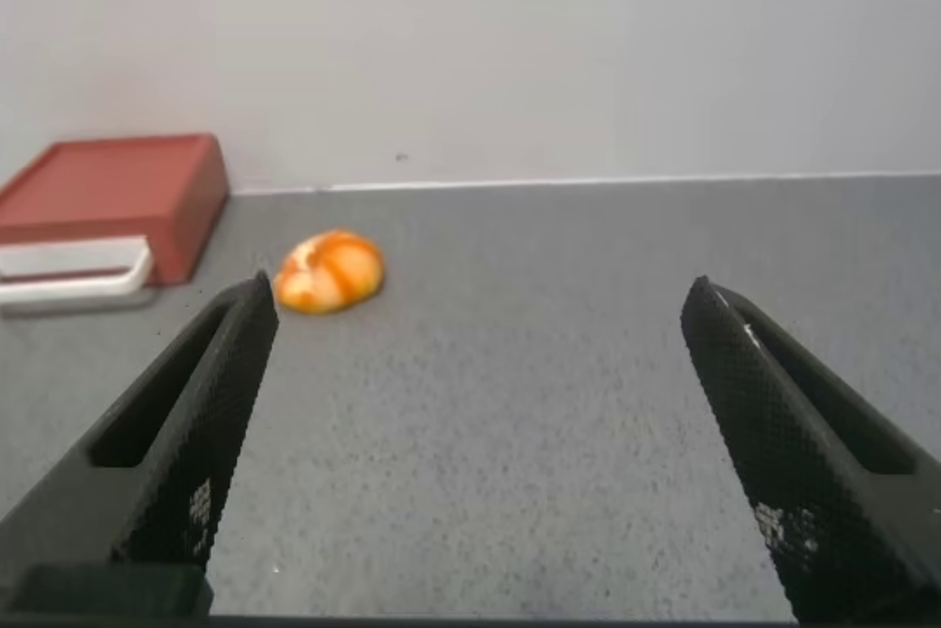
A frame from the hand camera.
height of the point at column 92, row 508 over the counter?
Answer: 10.2 inches
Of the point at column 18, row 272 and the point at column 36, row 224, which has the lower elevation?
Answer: The point at column 18, row 272
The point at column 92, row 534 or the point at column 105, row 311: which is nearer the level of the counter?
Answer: The point at column 105, row 311
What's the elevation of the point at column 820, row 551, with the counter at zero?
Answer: 9.6 inches
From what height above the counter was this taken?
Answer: 12.5 inches
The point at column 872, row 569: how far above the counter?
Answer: 9.9 inches
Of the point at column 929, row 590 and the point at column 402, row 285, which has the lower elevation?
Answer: The point at column 402, row 285
